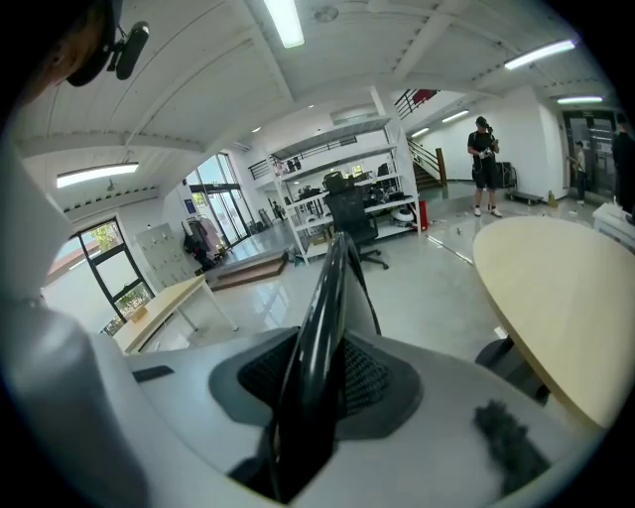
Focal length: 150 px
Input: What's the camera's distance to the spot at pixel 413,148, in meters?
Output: 4.33 m.
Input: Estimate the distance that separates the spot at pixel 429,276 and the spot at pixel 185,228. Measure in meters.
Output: 4.96 m.
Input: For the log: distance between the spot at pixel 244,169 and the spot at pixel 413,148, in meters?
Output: 7.29 m.
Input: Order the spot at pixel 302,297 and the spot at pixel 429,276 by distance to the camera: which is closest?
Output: The spot at pixel 429,276.
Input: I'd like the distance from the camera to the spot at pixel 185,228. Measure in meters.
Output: 3.01 m.
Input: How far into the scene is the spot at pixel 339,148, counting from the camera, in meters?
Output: 6.56 m.
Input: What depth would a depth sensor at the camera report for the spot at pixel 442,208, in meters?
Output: 2.46 m.
